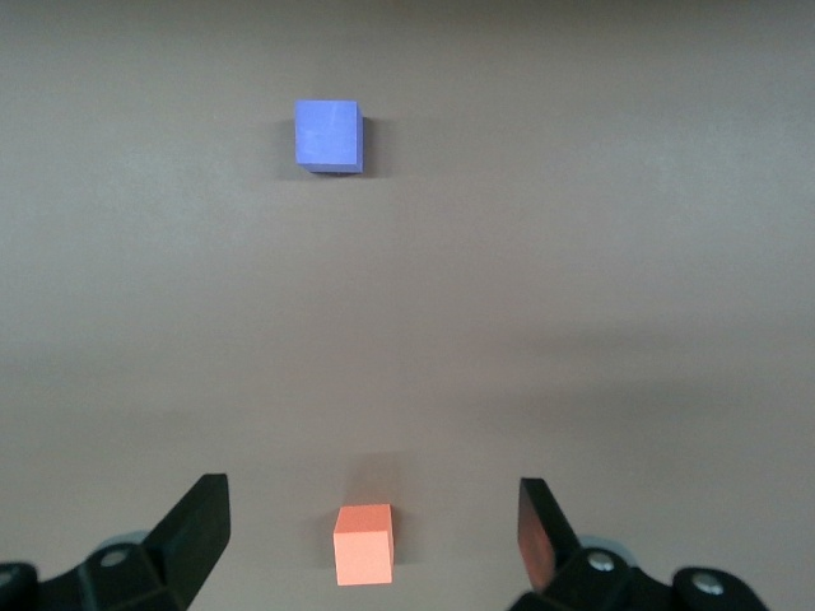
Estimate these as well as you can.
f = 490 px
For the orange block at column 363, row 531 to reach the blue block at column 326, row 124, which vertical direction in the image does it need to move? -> Up
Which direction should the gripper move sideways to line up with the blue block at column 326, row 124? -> Left
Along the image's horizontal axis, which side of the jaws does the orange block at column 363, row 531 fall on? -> Left
